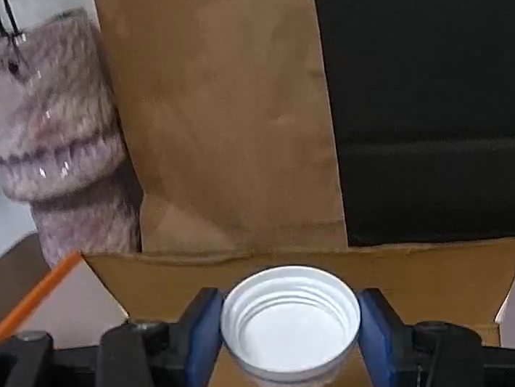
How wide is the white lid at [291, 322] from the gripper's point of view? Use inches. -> 1.3 in
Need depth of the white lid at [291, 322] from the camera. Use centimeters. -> 12.3 cm
